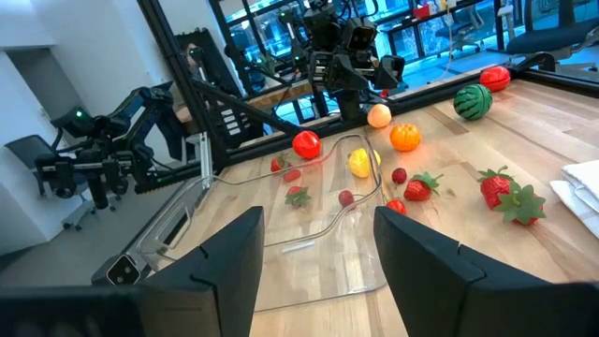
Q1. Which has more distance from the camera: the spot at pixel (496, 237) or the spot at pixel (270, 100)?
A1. the spot at pixel (270, 100)

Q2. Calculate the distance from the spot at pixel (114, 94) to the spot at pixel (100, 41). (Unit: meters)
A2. 0.58 m

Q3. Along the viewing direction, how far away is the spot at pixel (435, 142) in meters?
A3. 0.53 m

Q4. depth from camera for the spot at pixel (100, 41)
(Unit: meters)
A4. 3.36 m

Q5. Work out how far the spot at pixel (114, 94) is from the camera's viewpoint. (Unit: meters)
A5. 3.55 m

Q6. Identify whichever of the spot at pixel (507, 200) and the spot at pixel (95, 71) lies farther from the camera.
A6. the spot at pixel (95, 71)

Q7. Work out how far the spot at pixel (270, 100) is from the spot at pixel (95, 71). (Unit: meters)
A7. 2.92 m

